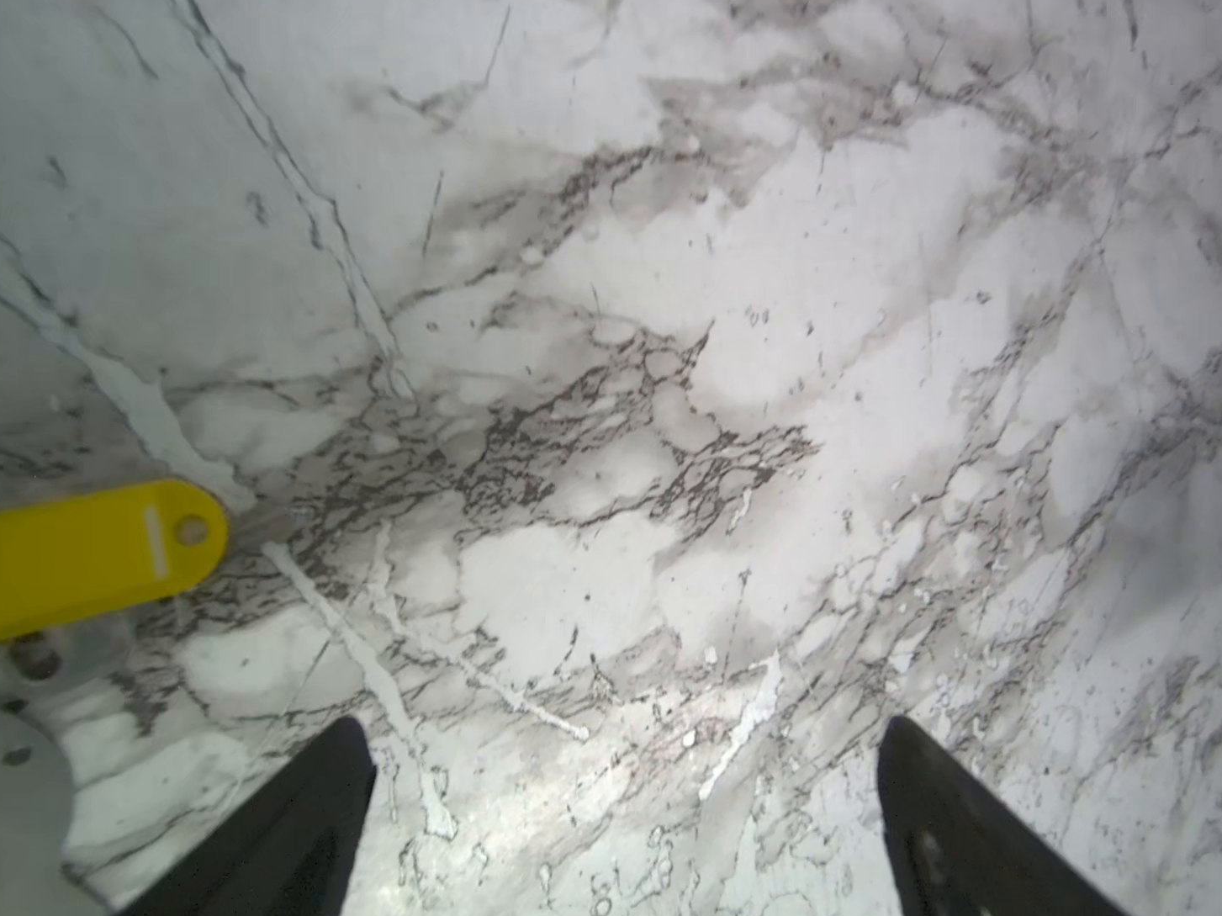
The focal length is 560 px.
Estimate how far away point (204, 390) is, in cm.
12.2
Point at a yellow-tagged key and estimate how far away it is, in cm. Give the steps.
Position in the image: (67, 558)
Edge pixels: (49, 501), (74, 622)
Size in pixels = sqrt((74 - 49)**2 + (622 - 501)**2) = 124 px
Actual size ~ 2.2 cm
Depth = focal length * actual size / size in pixels = 560 * 2.2 / 124 = 9.9 cm
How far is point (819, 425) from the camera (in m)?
0.198
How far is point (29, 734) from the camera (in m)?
0.109
